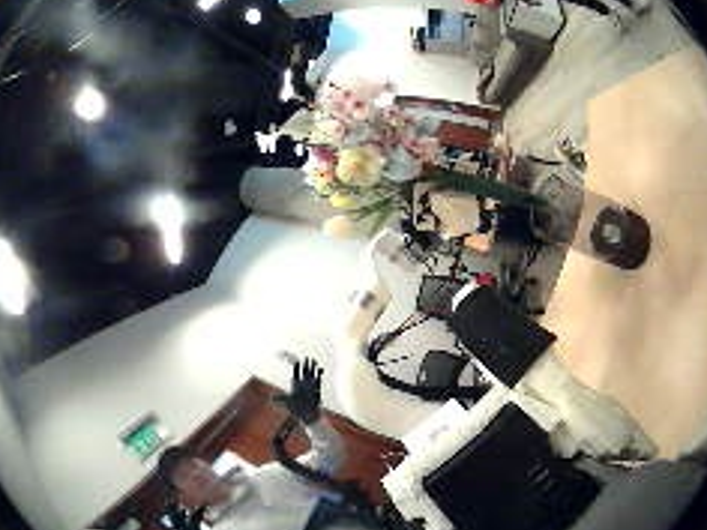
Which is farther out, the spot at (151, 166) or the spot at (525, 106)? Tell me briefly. the spot at (525, 106)
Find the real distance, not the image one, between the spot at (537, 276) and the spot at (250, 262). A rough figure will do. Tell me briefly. Looks like 3.1 m.
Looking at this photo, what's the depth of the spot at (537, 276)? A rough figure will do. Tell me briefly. The camera is 1.7 m from the spot at (537, 276).
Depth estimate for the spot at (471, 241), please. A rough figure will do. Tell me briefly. Roughly 1.5 m.
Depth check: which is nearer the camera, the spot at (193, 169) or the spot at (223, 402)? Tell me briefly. The spot at (223, 402) is in front.
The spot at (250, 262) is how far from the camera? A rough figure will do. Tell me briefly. 2.6 m, roughly.
